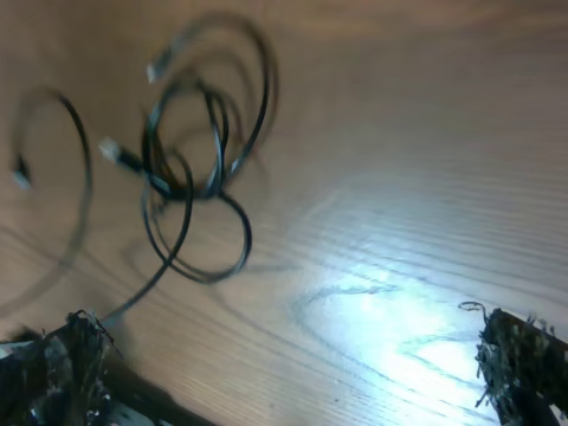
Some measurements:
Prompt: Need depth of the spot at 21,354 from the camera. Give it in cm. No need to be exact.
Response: About 7 centimeters.

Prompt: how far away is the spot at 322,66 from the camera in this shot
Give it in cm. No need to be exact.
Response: About 28 centimeters.

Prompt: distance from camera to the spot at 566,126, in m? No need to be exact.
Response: About 0.22 meters.

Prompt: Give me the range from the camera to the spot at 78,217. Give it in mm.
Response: About 447 millimeters.

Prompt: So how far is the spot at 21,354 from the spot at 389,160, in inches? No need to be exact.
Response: About 10 inches.

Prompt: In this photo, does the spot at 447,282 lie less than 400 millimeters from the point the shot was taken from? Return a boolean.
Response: True

